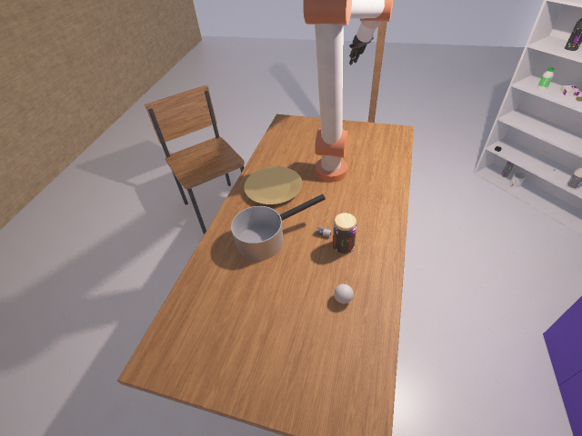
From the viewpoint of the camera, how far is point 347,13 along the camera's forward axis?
90.6 centimetres

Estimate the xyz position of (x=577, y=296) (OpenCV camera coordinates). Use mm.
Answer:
(1650, 452, 1980)

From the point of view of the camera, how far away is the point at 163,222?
261.1 cm

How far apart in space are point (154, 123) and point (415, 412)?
7.199ft

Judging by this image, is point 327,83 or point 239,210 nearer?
point 327,83

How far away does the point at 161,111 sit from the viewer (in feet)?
7.214

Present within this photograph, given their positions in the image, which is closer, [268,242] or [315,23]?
[315,23]

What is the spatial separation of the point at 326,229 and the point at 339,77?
19.57 inches

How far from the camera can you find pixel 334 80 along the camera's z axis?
3.531 ft

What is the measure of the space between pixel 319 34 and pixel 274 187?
610 mm

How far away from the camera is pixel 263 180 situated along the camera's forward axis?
1446 mm

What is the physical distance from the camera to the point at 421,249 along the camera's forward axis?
2283mm

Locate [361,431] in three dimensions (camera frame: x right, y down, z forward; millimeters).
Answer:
(163, 493, 796)

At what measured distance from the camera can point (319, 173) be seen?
141.3 cm

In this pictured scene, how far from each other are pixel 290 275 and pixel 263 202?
349 mm

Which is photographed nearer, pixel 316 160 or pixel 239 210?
pixel 239 210

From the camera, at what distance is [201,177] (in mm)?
2219
